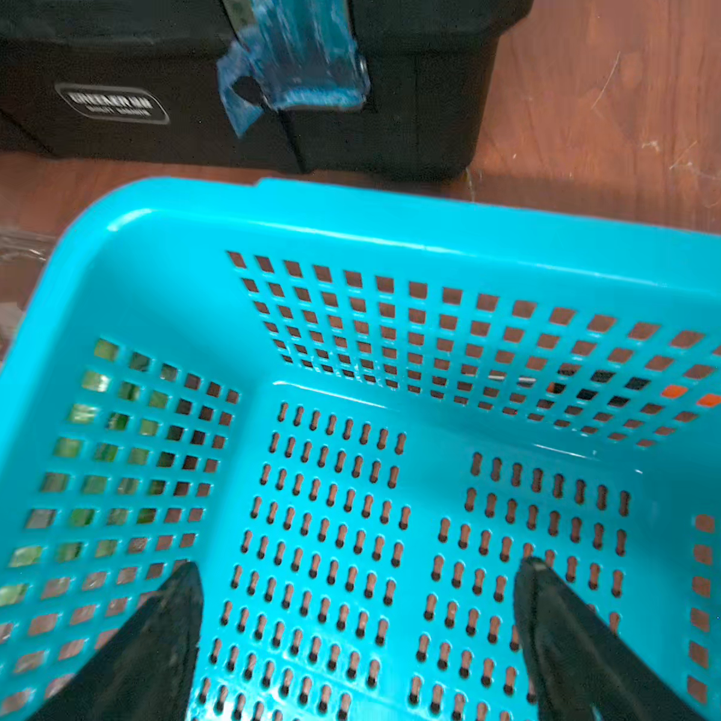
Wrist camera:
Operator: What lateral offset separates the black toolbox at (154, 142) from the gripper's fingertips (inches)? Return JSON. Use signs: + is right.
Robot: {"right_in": -5.1}
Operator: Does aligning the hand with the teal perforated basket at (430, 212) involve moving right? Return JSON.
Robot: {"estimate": true}
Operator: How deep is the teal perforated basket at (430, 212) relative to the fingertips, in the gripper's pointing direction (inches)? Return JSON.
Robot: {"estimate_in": 1.9}
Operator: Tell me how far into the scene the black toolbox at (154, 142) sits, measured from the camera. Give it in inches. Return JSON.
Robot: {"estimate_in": 9.5}
